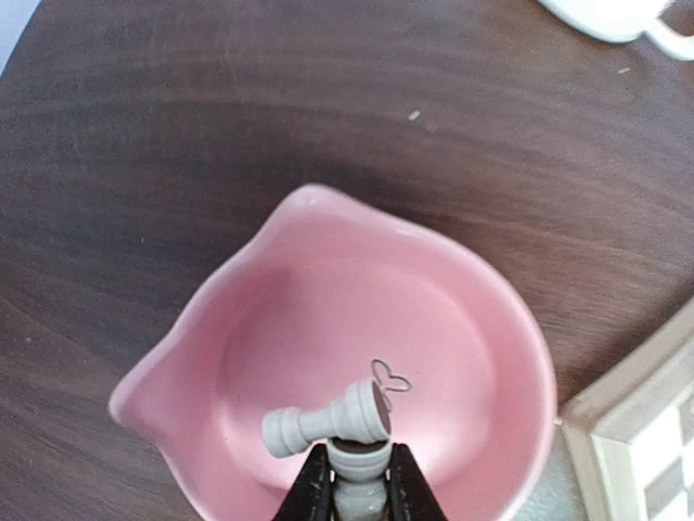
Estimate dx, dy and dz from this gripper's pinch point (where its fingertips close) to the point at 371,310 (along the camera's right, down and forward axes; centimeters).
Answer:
(0.4, -3.8, 3.8)

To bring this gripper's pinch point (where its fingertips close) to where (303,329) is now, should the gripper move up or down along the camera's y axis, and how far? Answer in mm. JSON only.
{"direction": "up", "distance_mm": 32}

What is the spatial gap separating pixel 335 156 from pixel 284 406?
0.101 m

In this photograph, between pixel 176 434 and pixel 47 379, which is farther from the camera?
pixel 47 379

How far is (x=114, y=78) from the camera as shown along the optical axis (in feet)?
0.473

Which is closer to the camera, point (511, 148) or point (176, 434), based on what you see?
point (176, 434)

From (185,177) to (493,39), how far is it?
0.164 metres

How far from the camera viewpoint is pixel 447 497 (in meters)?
0.121

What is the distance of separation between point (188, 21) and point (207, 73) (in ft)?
0.139

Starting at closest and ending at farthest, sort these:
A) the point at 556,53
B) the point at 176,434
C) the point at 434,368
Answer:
the point at 176,434 < the point at 434,368 < the point at 556,53

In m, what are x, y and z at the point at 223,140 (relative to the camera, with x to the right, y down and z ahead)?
(-0.058, -0.056, 0.144)

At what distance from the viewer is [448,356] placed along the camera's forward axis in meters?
0.131

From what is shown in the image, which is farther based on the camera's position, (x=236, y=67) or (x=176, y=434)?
(x=236, y=67)

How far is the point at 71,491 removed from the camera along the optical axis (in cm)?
13.0

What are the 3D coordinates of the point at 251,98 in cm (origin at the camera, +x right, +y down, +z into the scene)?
(-4.7, -7.7, 14.6)

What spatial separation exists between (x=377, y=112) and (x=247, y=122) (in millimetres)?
57

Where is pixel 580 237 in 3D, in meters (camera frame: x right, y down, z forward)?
(0.104, -0.016, 0.147)

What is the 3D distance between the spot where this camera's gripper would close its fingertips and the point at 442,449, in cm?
5.2

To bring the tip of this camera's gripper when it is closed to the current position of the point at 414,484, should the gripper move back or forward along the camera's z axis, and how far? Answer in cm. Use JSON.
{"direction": "back", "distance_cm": 2.3}

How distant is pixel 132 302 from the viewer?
13.8 centimetres

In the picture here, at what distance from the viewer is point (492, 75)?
0.495ft

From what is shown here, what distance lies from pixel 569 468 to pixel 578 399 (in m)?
0.038

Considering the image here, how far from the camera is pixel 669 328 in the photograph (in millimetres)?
142

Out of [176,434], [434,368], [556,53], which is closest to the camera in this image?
[176,434]

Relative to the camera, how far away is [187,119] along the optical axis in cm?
14.4

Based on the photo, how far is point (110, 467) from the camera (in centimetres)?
13.2

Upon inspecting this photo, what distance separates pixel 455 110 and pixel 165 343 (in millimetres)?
146
